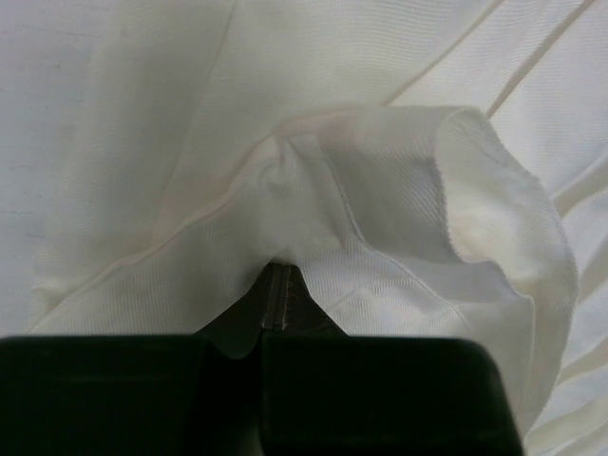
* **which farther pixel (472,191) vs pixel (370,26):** pixel (472,191)
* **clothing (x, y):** (399,170)
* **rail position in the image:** rail not visible
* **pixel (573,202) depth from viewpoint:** 16 centimetres
